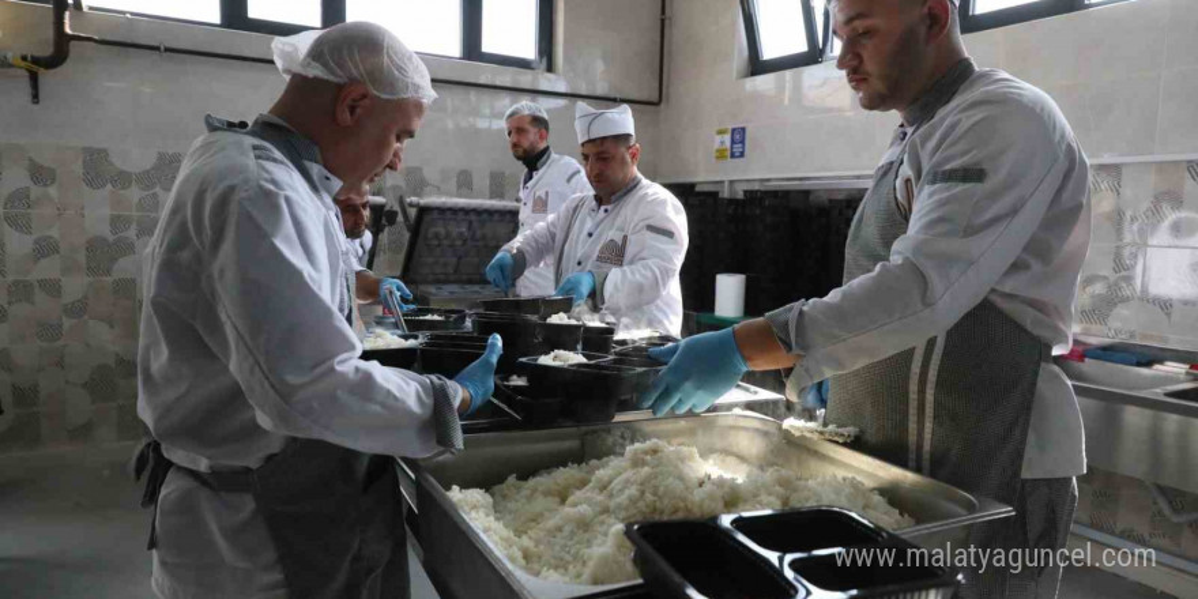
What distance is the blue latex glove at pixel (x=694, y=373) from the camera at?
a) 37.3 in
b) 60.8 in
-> b) 60.8 in
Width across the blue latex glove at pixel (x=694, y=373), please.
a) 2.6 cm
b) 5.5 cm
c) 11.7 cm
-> c) 11.7 cm
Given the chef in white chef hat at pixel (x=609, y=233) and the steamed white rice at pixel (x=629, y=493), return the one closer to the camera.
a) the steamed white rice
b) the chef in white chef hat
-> a) the steamed white rice
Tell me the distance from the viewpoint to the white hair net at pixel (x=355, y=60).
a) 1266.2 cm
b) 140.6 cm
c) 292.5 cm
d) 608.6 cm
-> b) 140.6 cm
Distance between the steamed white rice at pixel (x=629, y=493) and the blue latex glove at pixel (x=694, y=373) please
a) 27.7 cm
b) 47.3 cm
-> a) 27.7 cm
